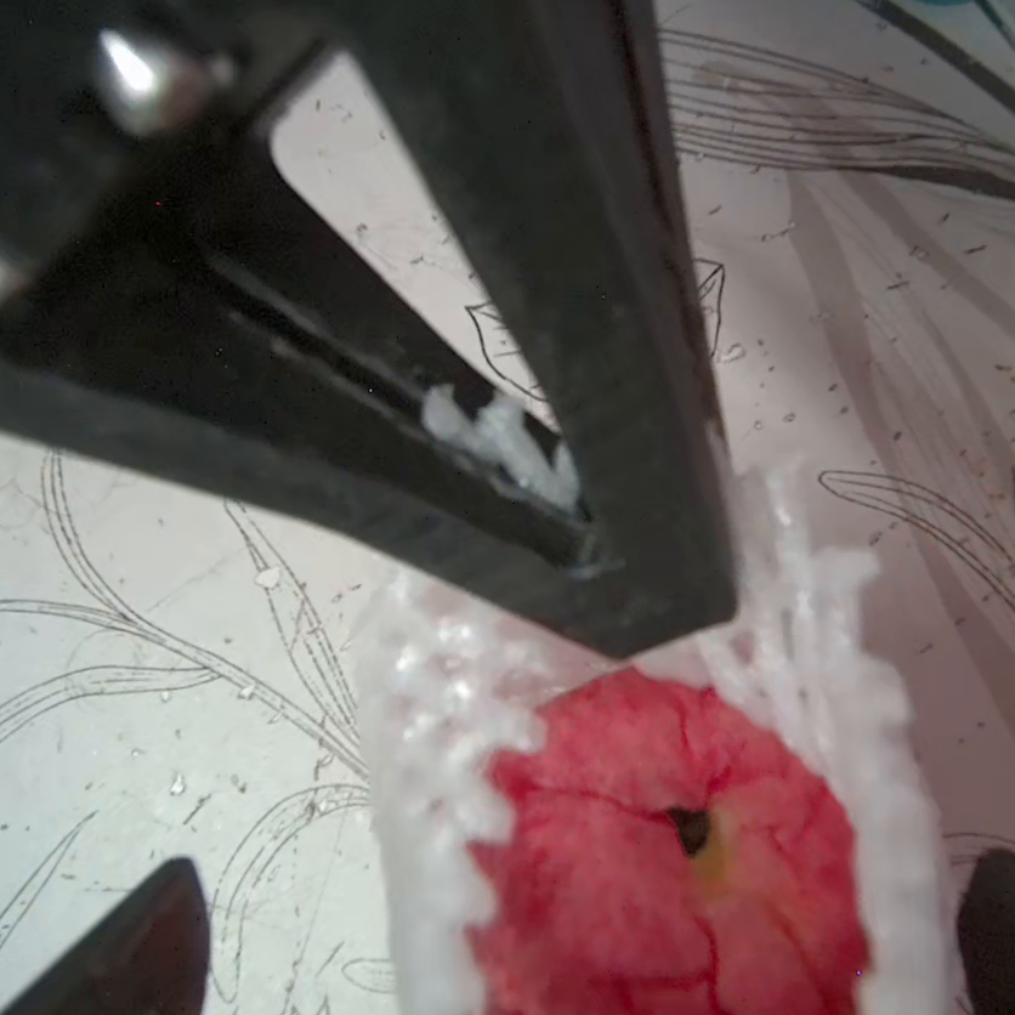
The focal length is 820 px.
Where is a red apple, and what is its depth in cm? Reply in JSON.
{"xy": [670, 953], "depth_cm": 10.1}
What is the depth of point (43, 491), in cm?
21.4
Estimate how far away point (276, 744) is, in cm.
18.5
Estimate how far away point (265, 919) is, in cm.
17.4
